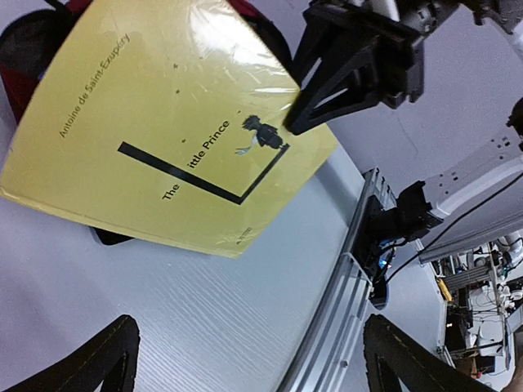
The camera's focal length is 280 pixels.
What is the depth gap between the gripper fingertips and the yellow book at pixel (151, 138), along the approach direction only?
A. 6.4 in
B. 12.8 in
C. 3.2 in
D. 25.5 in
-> C
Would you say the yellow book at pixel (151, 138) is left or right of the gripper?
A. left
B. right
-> A
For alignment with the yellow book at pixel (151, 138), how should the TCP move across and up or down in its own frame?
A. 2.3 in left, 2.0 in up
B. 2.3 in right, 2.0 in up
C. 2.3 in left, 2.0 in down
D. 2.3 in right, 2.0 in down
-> A
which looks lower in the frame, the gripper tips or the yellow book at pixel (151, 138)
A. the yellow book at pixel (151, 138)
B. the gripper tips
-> B
